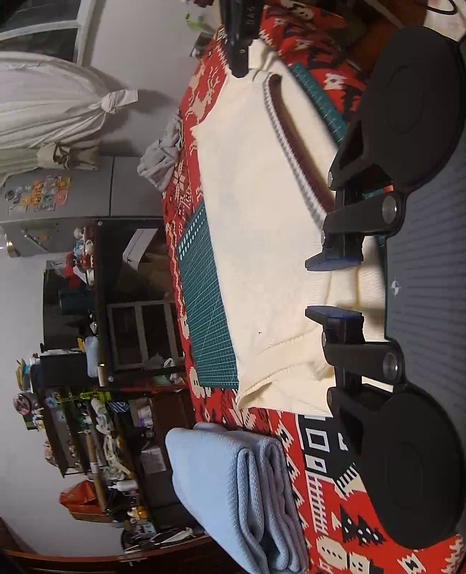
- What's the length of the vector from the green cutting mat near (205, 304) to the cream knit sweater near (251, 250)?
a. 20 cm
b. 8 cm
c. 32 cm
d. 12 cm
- a
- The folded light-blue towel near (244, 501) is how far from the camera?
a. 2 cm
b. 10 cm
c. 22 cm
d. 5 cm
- c
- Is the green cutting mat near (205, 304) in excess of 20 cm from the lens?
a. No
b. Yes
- b
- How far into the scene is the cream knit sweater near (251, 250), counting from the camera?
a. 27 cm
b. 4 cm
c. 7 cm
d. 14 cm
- a
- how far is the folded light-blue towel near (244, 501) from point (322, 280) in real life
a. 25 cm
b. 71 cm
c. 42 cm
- a
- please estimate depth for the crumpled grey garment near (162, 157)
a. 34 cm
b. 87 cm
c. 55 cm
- c
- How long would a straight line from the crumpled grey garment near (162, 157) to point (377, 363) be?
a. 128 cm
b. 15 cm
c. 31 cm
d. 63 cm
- d
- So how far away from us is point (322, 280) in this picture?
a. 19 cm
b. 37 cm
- a
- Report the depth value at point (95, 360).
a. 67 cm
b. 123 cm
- b
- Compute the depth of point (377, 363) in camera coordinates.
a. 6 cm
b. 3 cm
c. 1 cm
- a
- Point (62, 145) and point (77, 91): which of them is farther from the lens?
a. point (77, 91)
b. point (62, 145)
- b
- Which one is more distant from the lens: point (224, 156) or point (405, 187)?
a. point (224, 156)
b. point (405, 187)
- a
